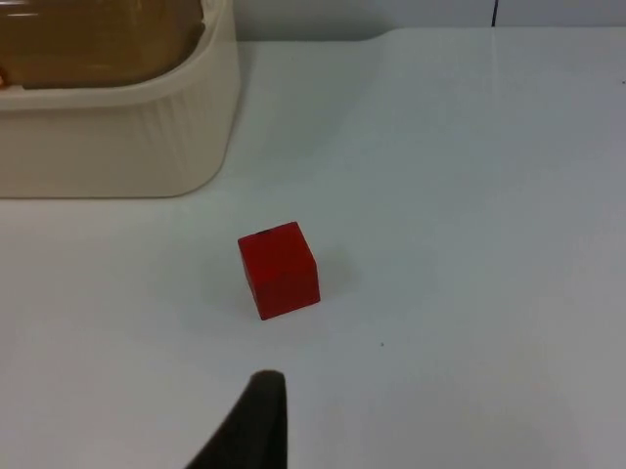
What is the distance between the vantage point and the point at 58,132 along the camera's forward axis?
503 mm

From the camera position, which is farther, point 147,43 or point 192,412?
point 147,43

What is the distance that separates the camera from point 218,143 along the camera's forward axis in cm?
56.7

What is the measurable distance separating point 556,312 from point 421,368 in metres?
0.113

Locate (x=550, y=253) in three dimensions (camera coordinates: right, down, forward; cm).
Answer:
(19.2, 0.1, 48.3)

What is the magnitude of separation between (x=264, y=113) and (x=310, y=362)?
31.5 centimetres

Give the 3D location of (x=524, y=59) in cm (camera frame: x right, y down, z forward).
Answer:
(23.8, -21.6, 67.3)

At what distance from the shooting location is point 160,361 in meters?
0.441

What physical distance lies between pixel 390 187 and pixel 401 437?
242mm

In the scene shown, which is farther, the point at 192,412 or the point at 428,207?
the point at 428,207

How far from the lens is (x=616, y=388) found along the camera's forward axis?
40.3cm

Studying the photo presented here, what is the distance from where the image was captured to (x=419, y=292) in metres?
0.466

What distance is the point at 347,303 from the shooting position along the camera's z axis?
1.523 ft

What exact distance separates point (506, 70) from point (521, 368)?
379 millimetres

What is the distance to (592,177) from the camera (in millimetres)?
538

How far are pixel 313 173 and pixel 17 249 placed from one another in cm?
27.4

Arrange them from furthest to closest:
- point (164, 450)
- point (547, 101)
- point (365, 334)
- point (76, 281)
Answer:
point (547, 101) > point (76, 281) > point (365, 334) > point (164, 450)

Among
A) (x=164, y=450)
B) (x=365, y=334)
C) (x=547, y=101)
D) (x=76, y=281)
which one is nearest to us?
(x=164, y=450)

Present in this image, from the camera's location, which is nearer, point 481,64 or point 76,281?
point 76,281

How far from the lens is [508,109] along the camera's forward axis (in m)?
0.613

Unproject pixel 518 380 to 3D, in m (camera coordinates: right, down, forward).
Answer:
(0.141, 0.088, 0.411)

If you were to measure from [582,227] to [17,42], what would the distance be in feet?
1.523

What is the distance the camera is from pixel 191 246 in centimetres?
51.7
